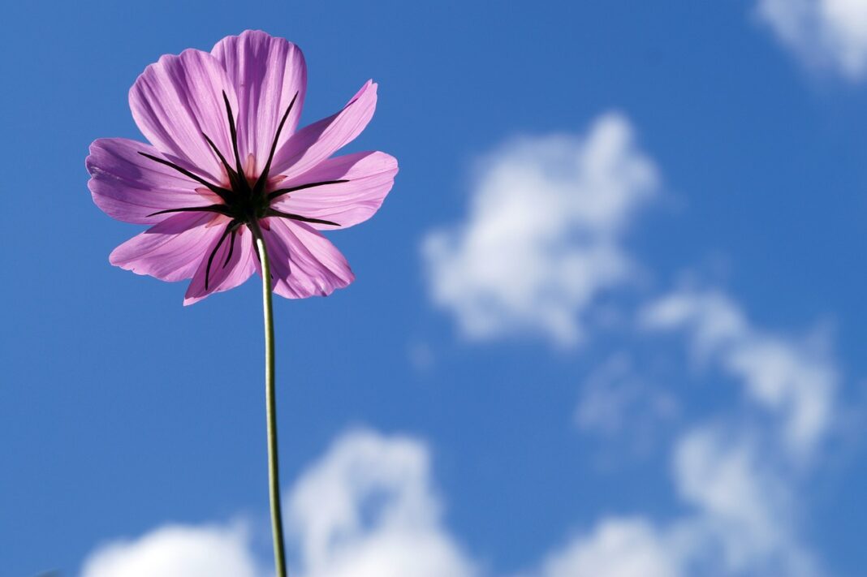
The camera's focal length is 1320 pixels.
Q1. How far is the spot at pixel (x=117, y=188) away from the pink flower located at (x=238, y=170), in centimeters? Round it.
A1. 3 centimeters

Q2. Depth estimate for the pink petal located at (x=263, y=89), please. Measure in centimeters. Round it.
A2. 33 centimeters

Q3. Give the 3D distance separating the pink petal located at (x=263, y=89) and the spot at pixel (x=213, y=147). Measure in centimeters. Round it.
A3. 2 centimeters

